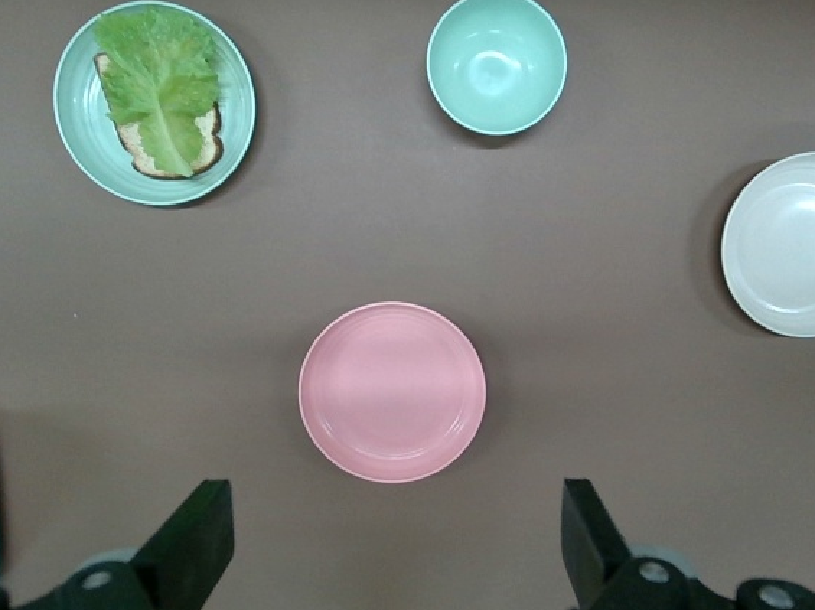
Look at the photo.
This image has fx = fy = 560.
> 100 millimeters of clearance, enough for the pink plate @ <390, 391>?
no
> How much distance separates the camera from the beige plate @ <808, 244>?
596 millimeters
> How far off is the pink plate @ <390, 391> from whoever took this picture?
614 millimeters
